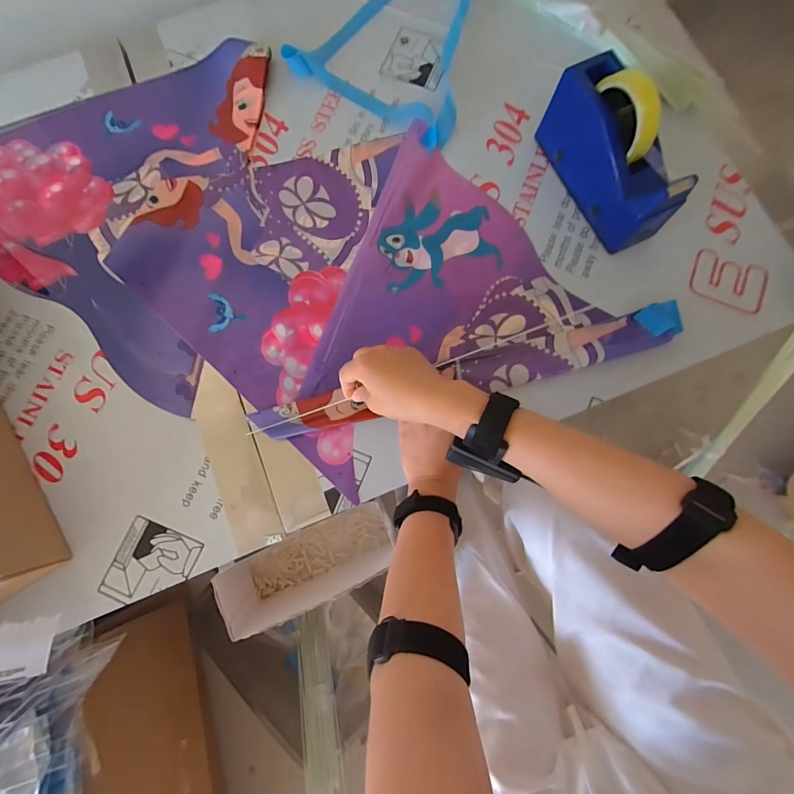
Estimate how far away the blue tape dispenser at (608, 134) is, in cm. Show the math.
Opposite edges: (565, 69), (663, 225)
True span ≈ 22.3 cm
Apparent span = sqrt((663 - 565)^2 + (225 - 69)^2) = 184 px
Focal length ≈ 370 px
Distance from the camera = focal length * true span / apparent span = 370 * 22.3 / 184 = 44.8 cm
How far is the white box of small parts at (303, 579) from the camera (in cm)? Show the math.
Opposite edges: (218, 610), (393, 527)
True span ≈ 25.0 cm
Apparent span = sqrt((393 - 218)^2 + (610 - 527)^2) = 194 px
Distance from the camera = focal length * true span / apparent span = 370 * 25.0 / 194 = 47.7 cm
